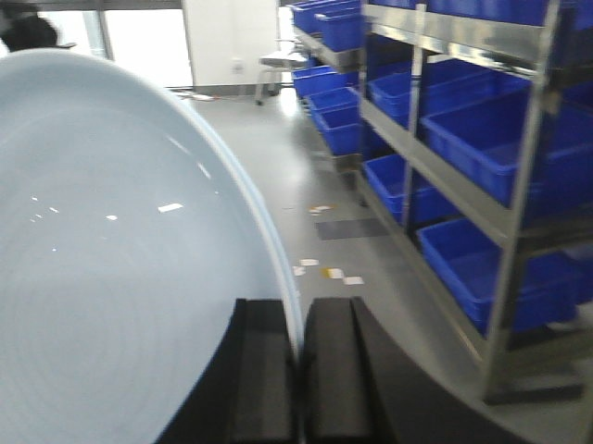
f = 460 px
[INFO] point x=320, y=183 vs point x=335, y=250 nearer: point x=335, y=250
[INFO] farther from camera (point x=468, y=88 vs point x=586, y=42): point x=468, y=88
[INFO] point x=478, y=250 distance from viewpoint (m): 1.68
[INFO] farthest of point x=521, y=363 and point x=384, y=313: point x=384, y=313
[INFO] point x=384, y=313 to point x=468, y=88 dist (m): 0.91
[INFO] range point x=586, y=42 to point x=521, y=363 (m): 0.86
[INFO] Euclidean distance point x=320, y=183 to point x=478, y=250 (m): 1.28
